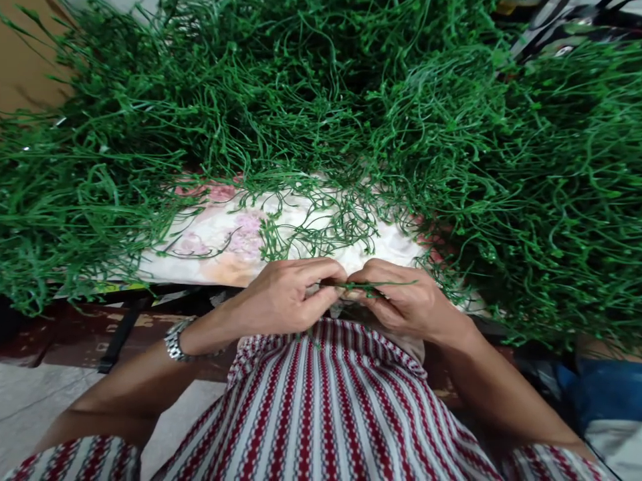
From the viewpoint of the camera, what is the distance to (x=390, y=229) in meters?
0.31

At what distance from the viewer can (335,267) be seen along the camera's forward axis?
0.18 metres

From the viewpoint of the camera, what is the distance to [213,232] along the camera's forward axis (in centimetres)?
30.1

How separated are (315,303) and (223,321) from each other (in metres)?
0.08

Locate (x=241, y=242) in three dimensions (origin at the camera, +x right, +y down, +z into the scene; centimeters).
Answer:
(-11.2, 0.4, 29.9)

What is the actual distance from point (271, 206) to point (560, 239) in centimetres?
34.4

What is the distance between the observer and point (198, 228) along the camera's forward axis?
0.30m

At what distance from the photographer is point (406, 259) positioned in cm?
29.1

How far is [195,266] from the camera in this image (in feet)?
0.93

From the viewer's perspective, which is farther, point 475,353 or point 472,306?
point 472,306

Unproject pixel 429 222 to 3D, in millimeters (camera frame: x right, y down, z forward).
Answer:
(155, -33, 301)

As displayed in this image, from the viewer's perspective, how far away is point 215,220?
0.31m

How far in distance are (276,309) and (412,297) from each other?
0.344ft

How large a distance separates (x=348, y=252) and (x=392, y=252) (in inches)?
2.45

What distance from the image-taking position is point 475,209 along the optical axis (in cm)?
23.3

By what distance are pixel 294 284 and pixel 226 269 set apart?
0.16 m

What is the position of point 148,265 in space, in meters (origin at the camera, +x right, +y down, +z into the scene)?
(-0.230, 0.045, 0.281)

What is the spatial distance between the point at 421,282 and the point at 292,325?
0.11 metres

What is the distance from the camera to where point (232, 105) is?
26.7cm
